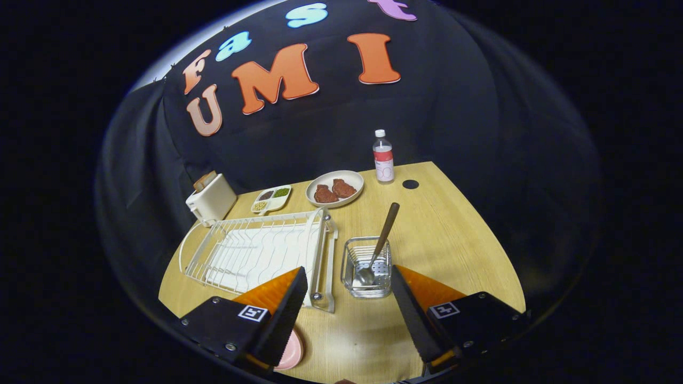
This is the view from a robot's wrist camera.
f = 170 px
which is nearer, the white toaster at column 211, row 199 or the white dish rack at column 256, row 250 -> white dish rack
